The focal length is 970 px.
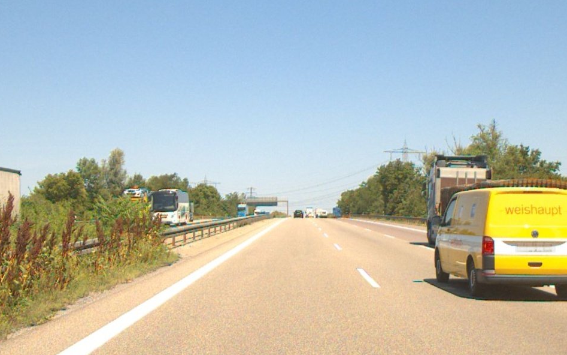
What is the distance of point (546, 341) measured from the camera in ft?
37.6

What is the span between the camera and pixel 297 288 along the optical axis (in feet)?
60.3

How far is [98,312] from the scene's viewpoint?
1408cm

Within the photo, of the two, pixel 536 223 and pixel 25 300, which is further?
pixel 536 223

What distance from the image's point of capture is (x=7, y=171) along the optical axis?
55973mm

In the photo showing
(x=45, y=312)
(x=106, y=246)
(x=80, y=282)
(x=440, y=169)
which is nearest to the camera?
(x=45, y=312)

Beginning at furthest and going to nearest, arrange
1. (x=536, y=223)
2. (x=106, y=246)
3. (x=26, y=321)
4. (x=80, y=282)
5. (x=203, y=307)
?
(x=106, y=246) > (x=80, y=282) > (x=536, y=223) > (x=203, y=307) > (x=26, y=321)

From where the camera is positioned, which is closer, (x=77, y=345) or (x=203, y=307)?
(x=77, y=345)

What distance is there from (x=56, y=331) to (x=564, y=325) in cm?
672

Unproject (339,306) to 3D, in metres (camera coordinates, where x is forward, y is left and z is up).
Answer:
(15.07, -0.87, -1.92)

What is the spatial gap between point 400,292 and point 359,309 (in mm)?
3343

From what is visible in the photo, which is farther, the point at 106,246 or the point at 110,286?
the point at 106,246

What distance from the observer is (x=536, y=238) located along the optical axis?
15706 millimetres

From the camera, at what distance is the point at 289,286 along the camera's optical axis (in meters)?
18.9

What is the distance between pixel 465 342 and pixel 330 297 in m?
5.61

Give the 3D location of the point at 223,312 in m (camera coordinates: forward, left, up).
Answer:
(14.28, 0.90, -1.90)

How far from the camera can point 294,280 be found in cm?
2011

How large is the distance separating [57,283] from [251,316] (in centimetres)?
465

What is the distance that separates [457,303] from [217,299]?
394 centimetres

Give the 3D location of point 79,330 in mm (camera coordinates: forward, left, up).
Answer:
(11889, 2500, -1793)

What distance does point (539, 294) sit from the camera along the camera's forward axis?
17752 mm

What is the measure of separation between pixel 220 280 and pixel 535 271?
6.87 meters

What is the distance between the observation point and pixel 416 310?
1459 cm
